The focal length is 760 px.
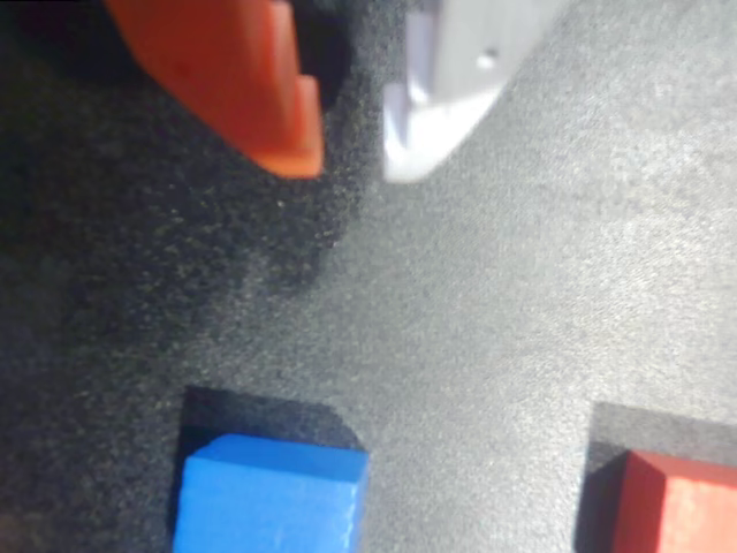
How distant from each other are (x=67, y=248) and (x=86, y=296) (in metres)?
0.012

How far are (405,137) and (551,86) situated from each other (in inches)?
1.36

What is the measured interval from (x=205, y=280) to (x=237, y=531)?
59 millimetres

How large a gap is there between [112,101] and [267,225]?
0.160 ft

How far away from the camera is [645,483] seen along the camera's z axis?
141 mm

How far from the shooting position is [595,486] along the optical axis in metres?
0.156

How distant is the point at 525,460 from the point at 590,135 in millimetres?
72

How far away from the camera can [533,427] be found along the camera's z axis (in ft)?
0.519

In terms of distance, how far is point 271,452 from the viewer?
148 mm

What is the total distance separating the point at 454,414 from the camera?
0.160 meters

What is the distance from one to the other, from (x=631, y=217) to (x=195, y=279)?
0.097m

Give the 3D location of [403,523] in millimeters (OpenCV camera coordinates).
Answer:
(2, 53, 158)

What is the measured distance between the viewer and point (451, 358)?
0.161 meters

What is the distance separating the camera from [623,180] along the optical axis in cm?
16.3

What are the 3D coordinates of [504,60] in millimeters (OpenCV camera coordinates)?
(24, -46, 164)

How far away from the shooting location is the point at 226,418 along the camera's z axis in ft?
0.536

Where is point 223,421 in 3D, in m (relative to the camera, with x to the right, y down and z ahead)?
(-0.037, 0.032, 0.163)

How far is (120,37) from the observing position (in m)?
0.175
